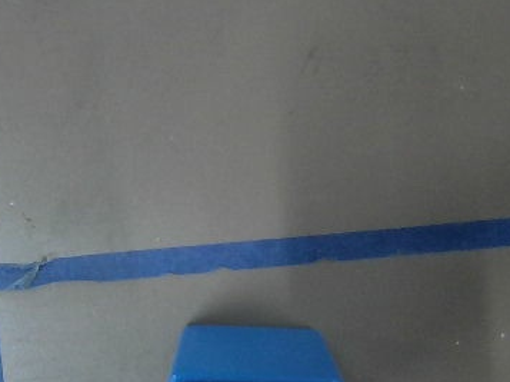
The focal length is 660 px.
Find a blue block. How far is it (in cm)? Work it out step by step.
Location: (217, 354)
Edge pixels: (174, 360), (329, 354)
Apparent size = √((329 - 174)² + (360 - 354)²) = 155 px
Actual size ≈ 4.8 cm
Distance from the camera = focal length × actual size / apparent size = 660 × 4.8 / 155 = 20.4 cm
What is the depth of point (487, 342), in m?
0.23
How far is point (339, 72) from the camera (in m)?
0.22
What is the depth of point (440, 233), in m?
0.23
